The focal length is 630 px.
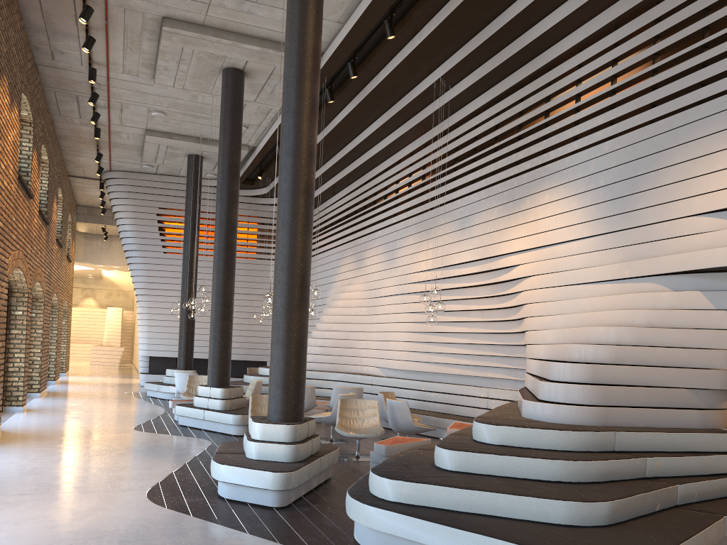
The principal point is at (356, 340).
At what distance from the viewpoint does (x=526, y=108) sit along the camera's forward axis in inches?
339

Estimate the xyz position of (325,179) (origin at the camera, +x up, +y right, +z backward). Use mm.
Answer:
(3994, -765, -15587)

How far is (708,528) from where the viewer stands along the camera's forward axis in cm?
433

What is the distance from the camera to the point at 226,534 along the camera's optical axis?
482cm

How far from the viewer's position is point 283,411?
620cm

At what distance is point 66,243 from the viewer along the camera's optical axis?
62.7ft

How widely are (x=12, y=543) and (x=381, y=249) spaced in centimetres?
959

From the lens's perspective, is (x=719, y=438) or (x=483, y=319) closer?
(x=719, y=438)

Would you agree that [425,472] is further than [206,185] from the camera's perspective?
No

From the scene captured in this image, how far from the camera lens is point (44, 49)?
1032cm

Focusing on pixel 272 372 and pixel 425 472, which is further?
pixel 272 372

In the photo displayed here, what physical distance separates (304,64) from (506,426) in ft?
13.2

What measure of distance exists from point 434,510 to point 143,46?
29.9 feet

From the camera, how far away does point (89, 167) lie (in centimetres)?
1759

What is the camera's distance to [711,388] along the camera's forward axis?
5568 millimetres

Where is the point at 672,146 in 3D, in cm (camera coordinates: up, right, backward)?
(191, 312, -616)

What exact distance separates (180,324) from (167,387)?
1.61 meters

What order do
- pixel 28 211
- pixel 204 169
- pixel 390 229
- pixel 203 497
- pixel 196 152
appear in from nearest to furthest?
pixel 203 497, pixel 28 211, pixel 390 229, pixel 196 152, pixel 204 169

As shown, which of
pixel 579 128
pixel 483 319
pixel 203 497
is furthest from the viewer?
pixel 483 319

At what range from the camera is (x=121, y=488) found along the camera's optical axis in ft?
20.0

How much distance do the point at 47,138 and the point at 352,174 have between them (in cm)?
649

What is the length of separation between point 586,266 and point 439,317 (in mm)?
3897

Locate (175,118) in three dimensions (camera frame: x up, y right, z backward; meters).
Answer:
(4.71, -3.84, -13.28)
